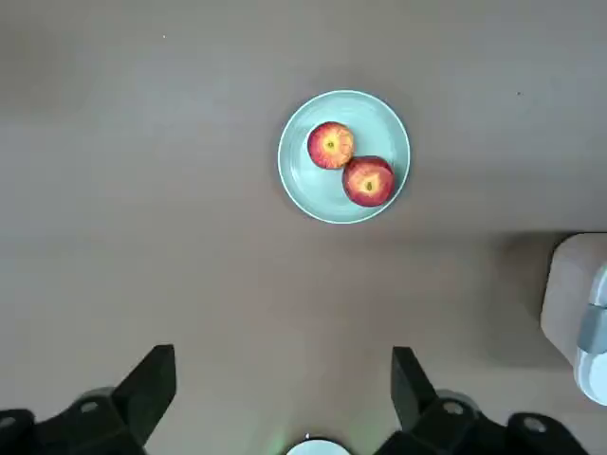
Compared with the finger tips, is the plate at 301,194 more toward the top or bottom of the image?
Top
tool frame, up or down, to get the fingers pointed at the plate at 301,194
Up
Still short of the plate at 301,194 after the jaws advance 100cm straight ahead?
No
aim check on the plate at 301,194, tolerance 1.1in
No
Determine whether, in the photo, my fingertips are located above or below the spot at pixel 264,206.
Below
